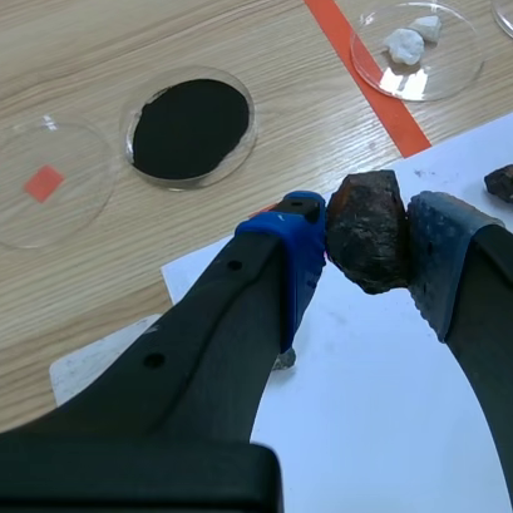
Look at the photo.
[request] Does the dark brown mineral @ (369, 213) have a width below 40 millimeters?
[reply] Yes.
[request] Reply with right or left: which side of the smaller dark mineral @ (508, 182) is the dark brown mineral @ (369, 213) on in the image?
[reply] left
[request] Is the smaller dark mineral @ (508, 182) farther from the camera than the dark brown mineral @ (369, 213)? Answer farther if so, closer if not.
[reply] farther
